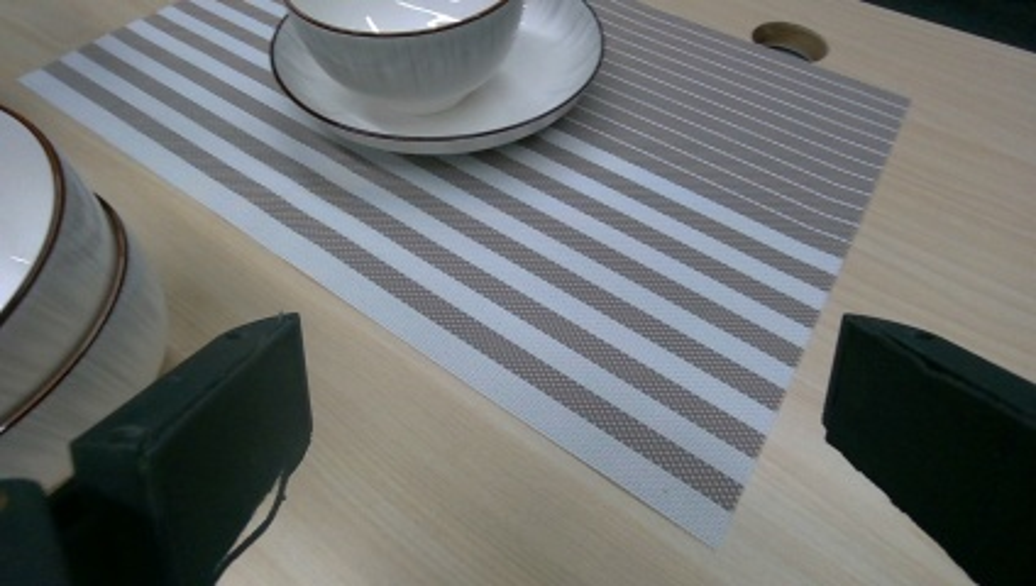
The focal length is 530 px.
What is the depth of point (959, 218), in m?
0.266
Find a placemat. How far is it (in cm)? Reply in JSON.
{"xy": [599, 262], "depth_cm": 24.6}
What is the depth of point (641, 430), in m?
0.202
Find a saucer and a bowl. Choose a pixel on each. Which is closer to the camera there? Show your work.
Saucer: pixel (531, 94), depth ≈ 30.2 cm
Bowl: pixel (411, 52), depth ≈ 22.5 cm
Compare the depths: 22.5 < 30.2
Closer to the camera: bowl
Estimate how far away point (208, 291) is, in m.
0.234
